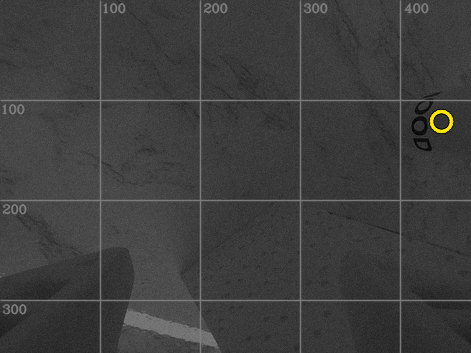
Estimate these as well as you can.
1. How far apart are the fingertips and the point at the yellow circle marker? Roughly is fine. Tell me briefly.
Distance is 0.27 meters.
